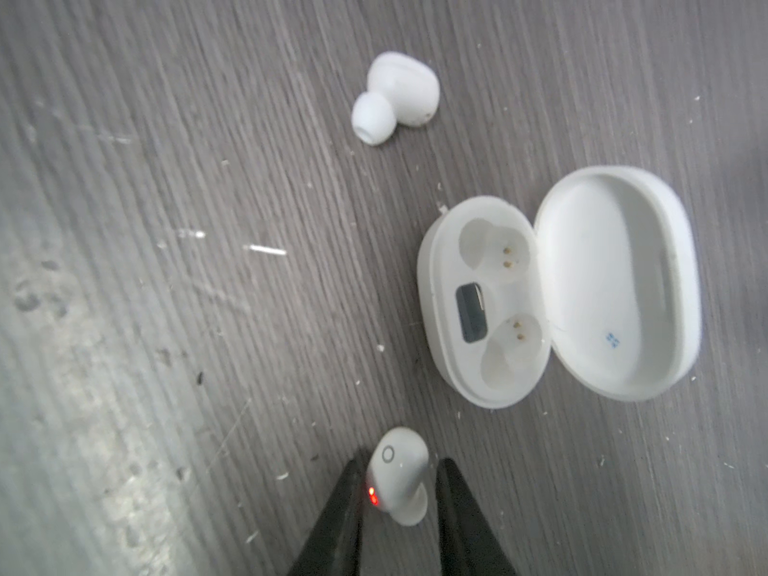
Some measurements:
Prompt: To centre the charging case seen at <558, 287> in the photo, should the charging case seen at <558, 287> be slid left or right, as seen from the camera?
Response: left

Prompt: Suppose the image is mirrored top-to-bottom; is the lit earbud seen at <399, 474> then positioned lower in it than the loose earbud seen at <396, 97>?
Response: no

